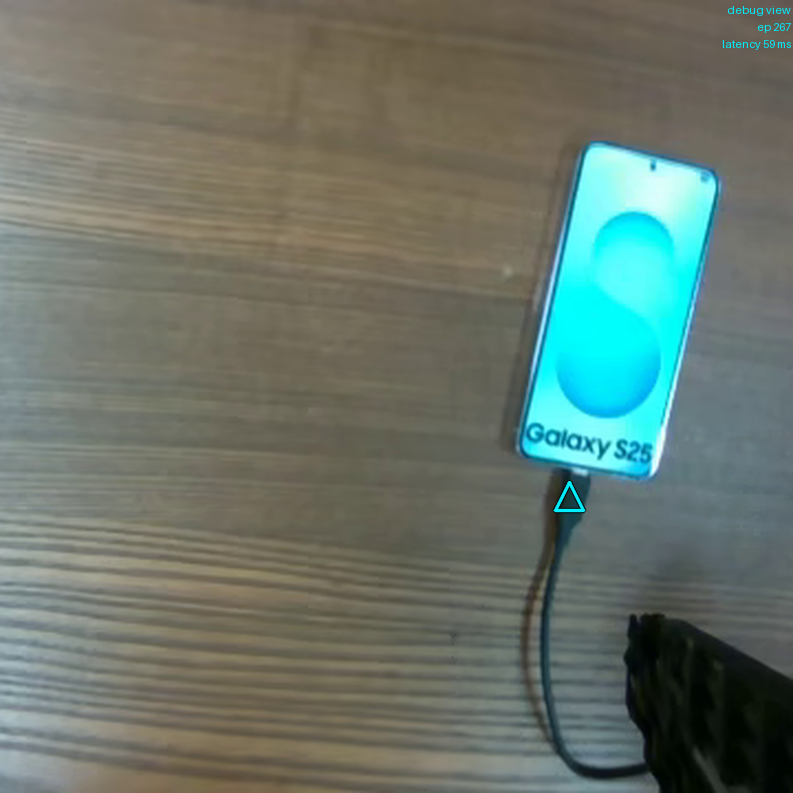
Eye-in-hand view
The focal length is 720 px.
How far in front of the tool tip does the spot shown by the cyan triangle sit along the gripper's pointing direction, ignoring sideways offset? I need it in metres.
0.211
